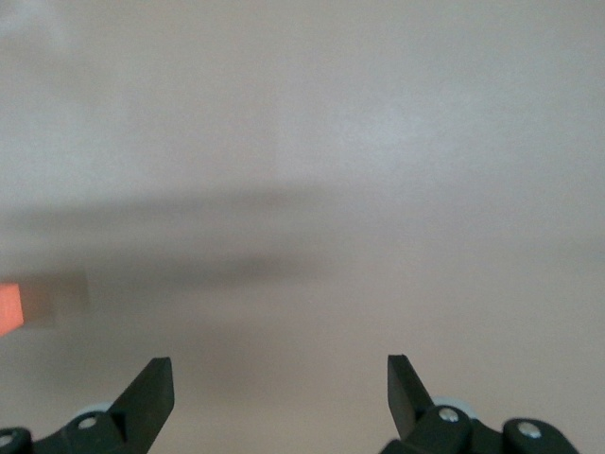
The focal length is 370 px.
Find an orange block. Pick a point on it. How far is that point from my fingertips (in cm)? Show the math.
Where the fingertips would meet: pixel (280, 361), depth ≈ 16.4 cm
Orange block: pixel (9, 307), depth ≈ 52.9 cm
Ahead = object depth − fingertip depth = 52.9 − 16.4 = 36.5 cm
Right of the fingertips ≈ -42.0 cm
Down from the fingertips ≈ 5.6 cm
Total distance = √(ahead² + right² + down²) = √(36.5² + (-42.0)² + 5.6²) = 55.9 cm
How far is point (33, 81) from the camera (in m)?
0.48
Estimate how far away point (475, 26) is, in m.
0.43
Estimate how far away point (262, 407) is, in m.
0.54
